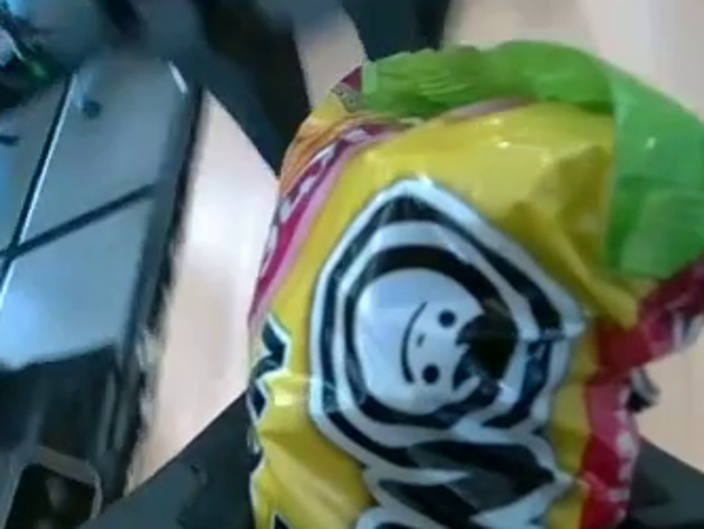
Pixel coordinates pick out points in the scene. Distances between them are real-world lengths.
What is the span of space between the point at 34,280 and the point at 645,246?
7.328 ft

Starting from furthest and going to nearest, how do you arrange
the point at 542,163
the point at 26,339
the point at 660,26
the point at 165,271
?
the point at 26,339 > the point at 165,271 > the point at 660,26 > the point at 542,163

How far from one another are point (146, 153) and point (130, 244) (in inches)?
14.43

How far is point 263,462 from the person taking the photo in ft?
0.203

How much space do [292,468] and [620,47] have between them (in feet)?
0.951

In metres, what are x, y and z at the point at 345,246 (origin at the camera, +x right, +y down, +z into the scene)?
(-0.001, -0.002, 0.061)

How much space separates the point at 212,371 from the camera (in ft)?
1.056

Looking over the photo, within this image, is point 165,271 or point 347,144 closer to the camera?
point 347,144

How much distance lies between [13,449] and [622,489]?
27.4 cm

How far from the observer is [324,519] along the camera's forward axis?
59 millimetres

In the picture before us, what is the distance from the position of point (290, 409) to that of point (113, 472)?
0.929ft

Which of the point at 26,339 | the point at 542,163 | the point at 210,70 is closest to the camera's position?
the point at 542,163

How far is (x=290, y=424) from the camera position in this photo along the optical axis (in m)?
0.060

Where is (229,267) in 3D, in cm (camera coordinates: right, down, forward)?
(-6.5, 0.2, 35.8)

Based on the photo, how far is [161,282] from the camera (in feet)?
1.255

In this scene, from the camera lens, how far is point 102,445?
323 millimetres

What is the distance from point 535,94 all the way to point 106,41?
0.195 m

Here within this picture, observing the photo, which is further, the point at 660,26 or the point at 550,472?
the point at 660,26

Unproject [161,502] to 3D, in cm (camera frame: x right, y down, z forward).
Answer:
(-1.8, 2.2, 6.3)

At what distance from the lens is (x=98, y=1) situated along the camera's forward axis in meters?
0.215

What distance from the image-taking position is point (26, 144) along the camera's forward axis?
2662mm

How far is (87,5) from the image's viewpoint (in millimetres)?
216

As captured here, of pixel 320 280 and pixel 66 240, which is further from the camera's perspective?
pixel 66 240
